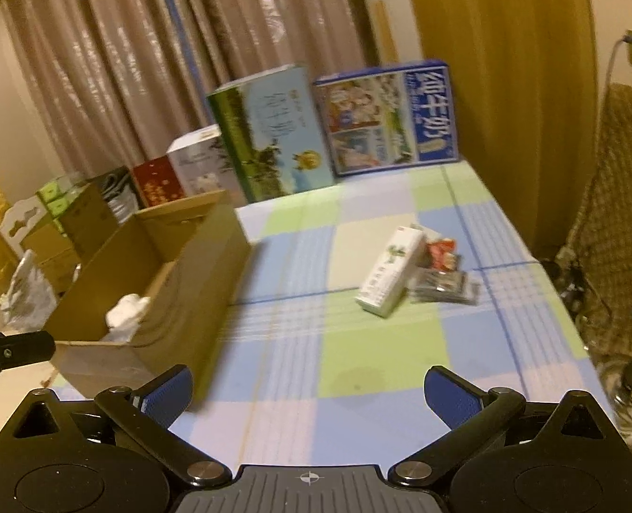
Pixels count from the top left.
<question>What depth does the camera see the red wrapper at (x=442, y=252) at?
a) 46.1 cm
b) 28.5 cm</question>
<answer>a)</answer>
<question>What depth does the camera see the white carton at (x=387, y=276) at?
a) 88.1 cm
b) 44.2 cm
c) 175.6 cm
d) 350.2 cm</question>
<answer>b)</answer>
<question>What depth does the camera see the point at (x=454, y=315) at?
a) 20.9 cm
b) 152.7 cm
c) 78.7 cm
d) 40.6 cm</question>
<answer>d)</answer>
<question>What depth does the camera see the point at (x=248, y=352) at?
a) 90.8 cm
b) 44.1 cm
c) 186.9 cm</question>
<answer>b)</answer>
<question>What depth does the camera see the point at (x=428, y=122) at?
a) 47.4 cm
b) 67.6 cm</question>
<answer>b)</answer>
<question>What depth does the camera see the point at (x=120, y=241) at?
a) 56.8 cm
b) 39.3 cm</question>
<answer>a)</answer>
